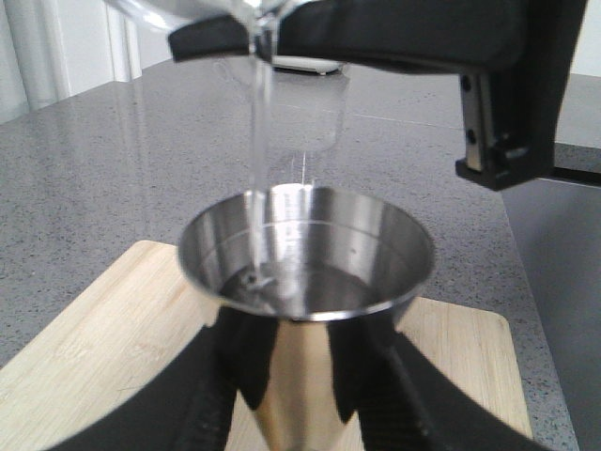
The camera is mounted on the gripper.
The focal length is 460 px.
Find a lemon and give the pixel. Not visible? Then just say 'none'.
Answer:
none
